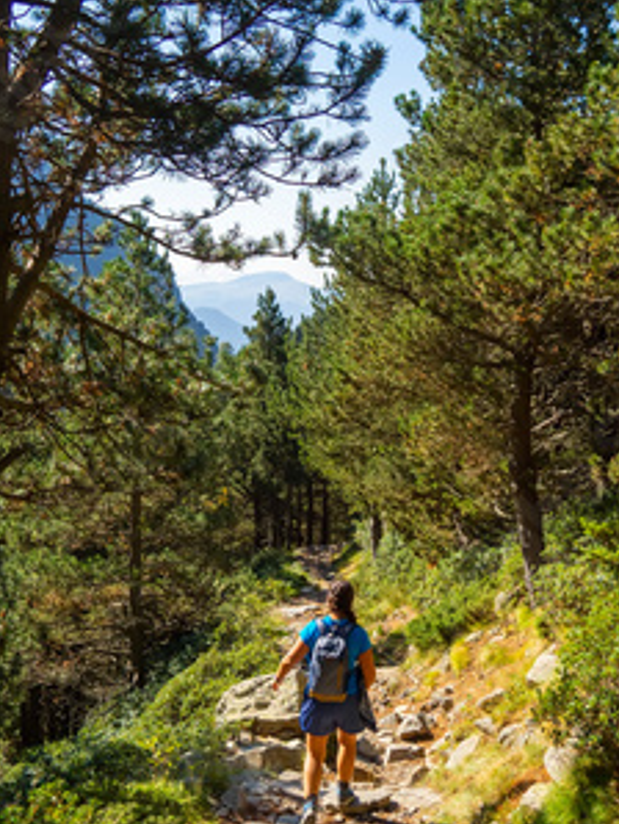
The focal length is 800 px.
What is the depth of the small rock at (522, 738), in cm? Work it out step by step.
Opposite edges: (498, 738), (542, 733)
Physical span ≈ 39.7 cm
Span in pixels = √((542 - 498)² + (738 - 733)²) = 44 px
Depth = focal length × physical span / span in pixels = 800 × 39.7 / 44 = 721.8 cm
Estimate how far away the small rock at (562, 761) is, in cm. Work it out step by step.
Opposite edges: (560, 745), (560, 783)
Physical span ≈ 28.1 cm
Span in pixels = 783 - 745 = 38 px
Depth = focal length × physical span / span in pixels = 800 × 28.1 / 38 = 591.6 cm
